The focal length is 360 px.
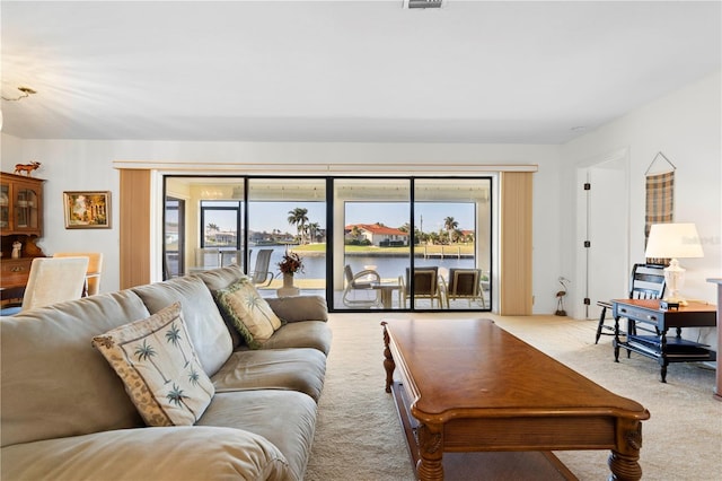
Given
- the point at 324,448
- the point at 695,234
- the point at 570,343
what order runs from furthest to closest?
the point at 570,343
the point at 695,234
the point at 324,448

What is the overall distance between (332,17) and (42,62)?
7.70ft

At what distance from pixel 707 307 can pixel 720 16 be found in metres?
2.09

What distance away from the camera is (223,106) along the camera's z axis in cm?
376

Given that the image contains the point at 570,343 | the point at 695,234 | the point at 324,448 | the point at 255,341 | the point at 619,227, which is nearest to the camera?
the point at 324,448

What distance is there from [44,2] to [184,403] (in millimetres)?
2489

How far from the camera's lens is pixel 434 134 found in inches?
185

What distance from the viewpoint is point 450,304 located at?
5438mm

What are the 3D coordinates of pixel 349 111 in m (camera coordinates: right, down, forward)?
(-0.13, -1.39, 3.87)

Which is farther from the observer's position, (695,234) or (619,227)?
(619,227)

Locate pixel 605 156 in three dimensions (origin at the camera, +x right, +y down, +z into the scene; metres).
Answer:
(2.90, -1.00, 4.28)

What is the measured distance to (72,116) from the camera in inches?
159

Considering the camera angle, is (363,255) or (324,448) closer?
(324,448)

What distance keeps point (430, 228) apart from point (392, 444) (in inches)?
150

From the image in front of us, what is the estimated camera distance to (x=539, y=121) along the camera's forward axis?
4.17 m

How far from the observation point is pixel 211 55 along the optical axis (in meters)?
2.74

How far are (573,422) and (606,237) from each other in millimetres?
4401

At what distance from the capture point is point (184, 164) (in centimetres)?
493

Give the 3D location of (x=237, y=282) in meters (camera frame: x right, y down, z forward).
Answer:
(-0.85, 0.29, 2.48)

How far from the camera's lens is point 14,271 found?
439 cm

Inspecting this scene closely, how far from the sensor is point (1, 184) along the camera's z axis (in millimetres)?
4387

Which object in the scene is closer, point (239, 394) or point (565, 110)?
point (239, 394)

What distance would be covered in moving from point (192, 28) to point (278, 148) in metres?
2.69
